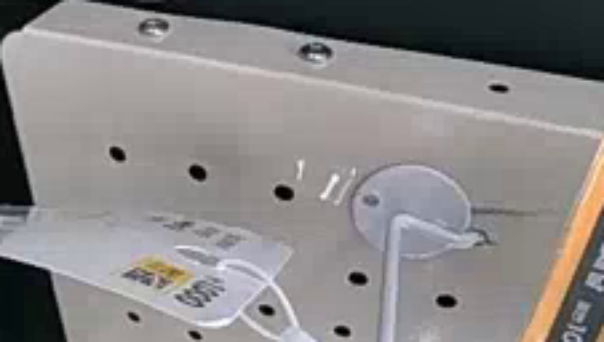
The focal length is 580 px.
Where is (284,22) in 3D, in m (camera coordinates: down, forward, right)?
(-0.046, 0.187, -0.006)

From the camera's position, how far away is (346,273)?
20.1 cm

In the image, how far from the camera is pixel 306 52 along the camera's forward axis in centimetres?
17.5

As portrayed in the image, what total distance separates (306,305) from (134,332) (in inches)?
3.44

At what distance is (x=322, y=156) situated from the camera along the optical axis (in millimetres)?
176

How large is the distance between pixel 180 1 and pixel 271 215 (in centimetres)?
7.6

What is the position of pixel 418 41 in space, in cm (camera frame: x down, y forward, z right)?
(-3.8, 18.3, 3.3)

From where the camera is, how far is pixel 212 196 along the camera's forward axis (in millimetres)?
194

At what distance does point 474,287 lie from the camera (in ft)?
0.631

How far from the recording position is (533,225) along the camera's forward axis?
17.5cm

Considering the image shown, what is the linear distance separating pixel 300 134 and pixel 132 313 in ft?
0.412

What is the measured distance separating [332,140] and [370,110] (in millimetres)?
14

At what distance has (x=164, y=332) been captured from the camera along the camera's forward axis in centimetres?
24.5

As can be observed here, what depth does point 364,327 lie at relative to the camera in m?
0.214

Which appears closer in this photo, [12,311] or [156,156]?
[156,156]

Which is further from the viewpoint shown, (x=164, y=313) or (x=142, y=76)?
(x=164, y=313)

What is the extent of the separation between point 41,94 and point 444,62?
127 millimetres

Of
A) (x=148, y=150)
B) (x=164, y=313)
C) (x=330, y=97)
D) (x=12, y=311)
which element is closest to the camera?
(x=330, y=97)

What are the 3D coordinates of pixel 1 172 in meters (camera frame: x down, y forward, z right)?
(0.000, 0.230, -0.128)

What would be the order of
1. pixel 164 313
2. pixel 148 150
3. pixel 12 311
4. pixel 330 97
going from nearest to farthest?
pixel 330 97 < pixel 148 150 < pixel 164 313 < pixel 12 311

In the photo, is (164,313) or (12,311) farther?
(12,311)

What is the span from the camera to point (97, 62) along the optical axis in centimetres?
17.3

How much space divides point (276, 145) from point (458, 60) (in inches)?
2.26
